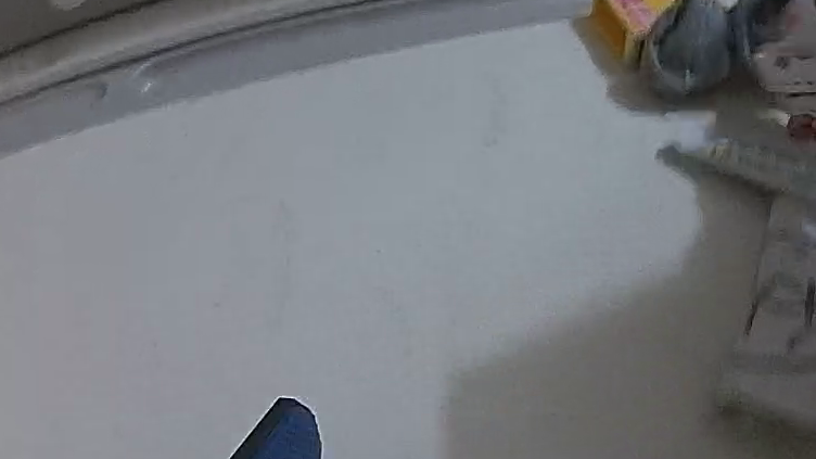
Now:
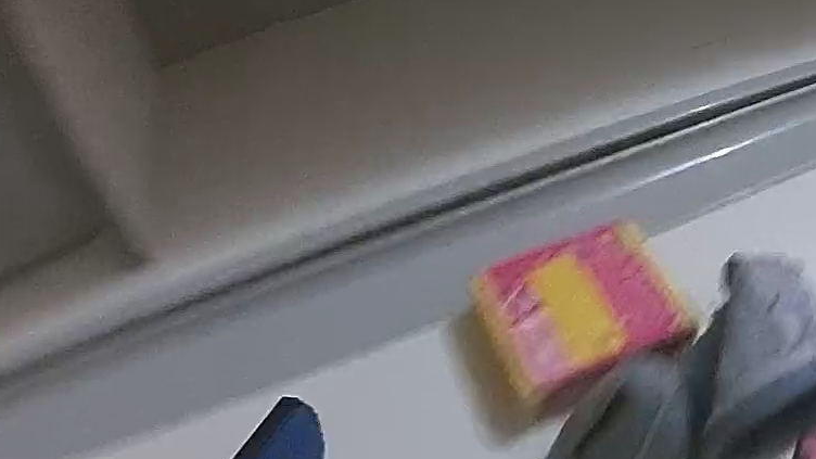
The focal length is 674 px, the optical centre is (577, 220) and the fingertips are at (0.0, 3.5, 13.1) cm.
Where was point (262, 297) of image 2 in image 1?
out of view
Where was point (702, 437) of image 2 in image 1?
[749, 53]
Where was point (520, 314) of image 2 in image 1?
[628, 2]
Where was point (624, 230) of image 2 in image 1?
out of view
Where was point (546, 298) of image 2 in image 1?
out of view
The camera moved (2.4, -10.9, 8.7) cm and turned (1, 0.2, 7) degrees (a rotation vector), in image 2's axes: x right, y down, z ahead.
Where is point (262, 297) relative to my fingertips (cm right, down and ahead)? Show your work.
Same point in image 1: out of view, so can't triangulate
Depth by eye ~ 19.3 cm
Right of the camera ~ -9.8 cm
Down from the camera ~ 2.4 cm
Offset = (right, down, depth) - fingertips = (-9.8, 2.4, 19.3) - (0.0, 3.5, 13.1) = (-9.8, -1.1, 6.2) cm
Between the fingers? no
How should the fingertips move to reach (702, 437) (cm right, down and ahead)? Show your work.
Same point in image 1: (749, 53)
Lens distortion: small
Corrected for the turn = (749, 53) rotated by (-1, -0.2, -7) degrees = (725, 46)
Shift in y = 46 - 437 = -391 px
Pixels from centre = 46 - 220 = -174 px
Depth = (focal length * move down - pixels from centre * move ahead) / shift = (674 * (-10.9) - (-174) * 8.7) / (-391) = (-7346.6 - (-1513.8)) / (-391) = -5832.8 / (-391) = 14.9 cm
Right of the camera ~ 2.9 cm
Down from the camera ~ 5.0 cm
Offset = (right, down, depth) - fingertips = (2.9, 5.0, 14.9) - (0.0, 3.5, 13.1) = (2.9, 1.5, 1.8) cm
Between the fingers? no
